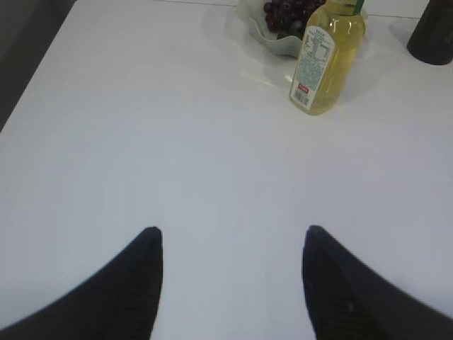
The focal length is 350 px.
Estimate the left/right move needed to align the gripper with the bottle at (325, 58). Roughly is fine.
Right by 0.11 metres
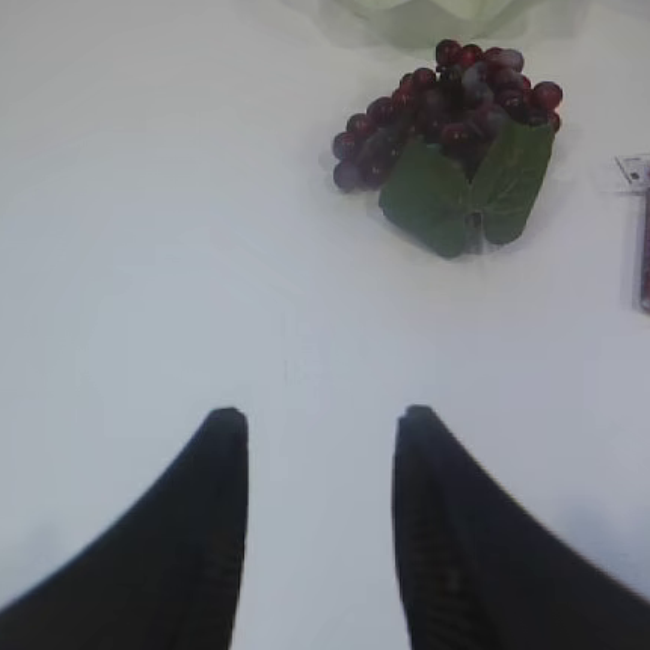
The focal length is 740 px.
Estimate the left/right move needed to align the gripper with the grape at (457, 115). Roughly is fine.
Right by 0.09 metres
